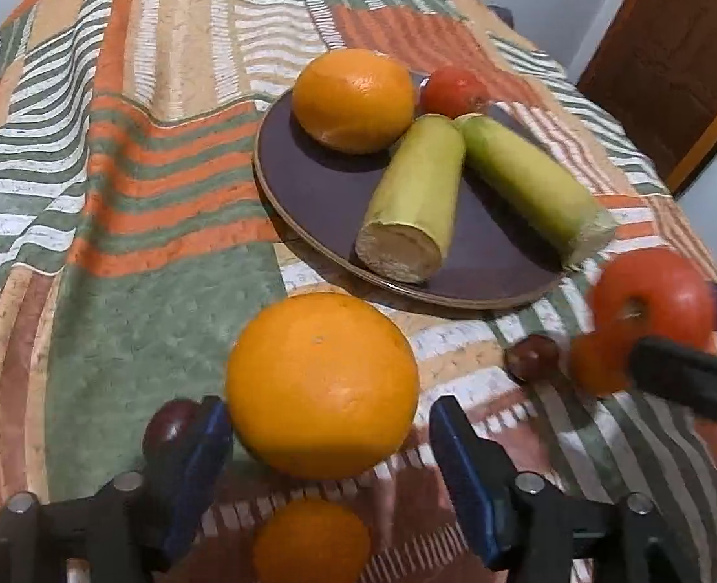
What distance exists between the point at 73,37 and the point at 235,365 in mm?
311

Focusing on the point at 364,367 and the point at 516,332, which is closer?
the point at 364,367

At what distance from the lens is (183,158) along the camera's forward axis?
0.651 ft

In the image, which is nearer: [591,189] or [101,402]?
[101,402]

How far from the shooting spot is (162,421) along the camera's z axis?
0.12 metres

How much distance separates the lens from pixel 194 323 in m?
0.15

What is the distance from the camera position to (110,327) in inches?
5.55

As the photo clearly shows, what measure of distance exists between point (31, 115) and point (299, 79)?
214 millimetres

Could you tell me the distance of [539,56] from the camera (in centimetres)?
44.1

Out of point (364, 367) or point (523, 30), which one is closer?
point (364, 367)

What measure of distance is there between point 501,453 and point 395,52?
0.34m

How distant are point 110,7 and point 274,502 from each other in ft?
1.17

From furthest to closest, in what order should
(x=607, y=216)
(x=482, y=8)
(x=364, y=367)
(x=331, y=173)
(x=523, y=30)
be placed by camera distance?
(x=523, y=30) → (x=482, y=8) → (x=331, y=173) → (x=607, y=216) → (x=364, y=367)

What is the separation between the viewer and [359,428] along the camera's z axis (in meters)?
0.11

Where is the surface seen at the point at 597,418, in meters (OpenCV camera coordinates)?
(0.113, 0.058, 0.155)

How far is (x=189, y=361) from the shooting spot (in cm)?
14.3

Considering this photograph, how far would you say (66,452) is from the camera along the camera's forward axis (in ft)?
0.34

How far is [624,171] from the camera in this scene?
0.953 feet

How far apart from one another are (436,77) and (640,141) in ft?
6.58

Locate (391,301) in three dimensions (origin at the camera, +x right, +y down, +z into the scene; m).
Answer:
(0.014, 0.004, 0.171)

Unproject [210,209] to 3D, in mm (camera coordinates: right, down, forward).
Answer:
(-71, -40, 180)

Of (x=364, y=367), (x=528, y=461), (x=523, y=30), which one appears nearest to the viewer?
(x=364, y=367)

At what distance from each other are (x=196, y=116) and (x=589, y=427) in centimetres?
27.9
